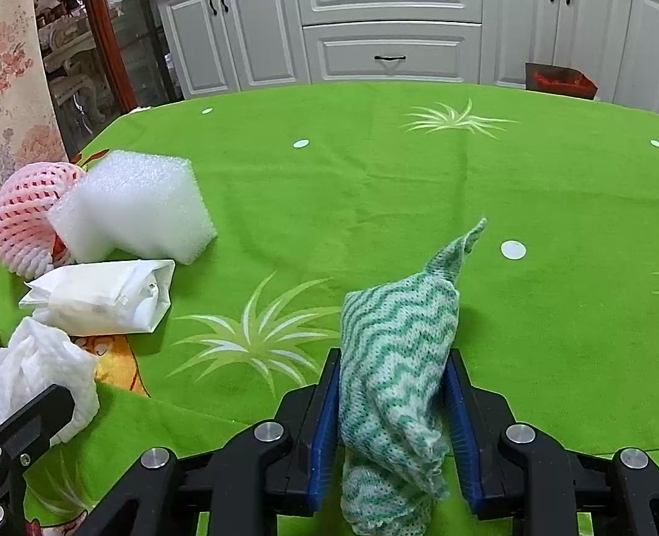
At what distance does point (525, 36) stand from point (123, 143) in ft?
4.669

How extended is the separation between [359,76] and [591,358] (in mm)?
1603

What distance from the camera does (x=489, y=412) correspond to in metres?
0.079

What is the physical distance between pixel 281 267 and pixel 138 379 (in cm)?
8.6

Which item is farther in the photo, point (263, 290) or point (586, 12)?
point (586, 12)

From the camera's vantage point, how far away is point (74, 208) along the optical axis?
180mm

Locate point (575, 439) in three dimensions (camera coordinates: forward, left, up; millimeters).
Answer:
(98, -80, -59)

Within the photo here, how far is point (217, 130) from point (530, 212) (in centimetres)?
25.1

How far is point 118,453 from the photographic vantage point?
12.7 cm

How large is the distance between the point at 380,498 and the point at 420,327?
5.0 cm

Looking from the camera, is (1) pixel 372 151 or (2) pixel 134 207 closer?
(2) pixel 134 207

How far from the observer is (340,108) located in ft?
0.922

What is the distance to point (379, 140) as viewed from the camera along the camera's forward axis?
9.38 inches

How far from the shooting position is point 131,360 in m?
0.157

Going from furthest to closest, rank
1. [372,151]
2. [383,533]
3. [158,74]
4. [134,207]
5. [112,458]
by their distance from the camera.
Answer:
1. [158,74]
2. [372,151]
3. [134,207]
4. [112,458]
5. [383,533]

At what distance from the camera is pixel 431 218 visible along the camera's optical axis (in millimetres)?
181

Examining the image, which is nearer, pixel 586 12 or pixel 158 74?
pixel 586 12

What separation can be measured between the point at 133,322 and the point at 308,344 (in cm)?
8.1

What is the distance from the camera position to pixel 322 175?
22.1 cm

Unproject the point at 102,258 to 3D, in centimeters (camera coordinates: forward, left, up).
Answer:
(19.9, 13.8, 0.5)

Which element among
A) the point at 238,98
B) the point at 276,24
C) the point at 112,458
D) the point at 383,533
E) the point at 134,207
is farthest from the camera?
the point at 276,24

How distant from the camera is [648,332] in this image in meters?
0.114

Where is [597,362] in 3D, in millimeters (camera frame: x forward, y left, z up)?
(114, -100, -36)
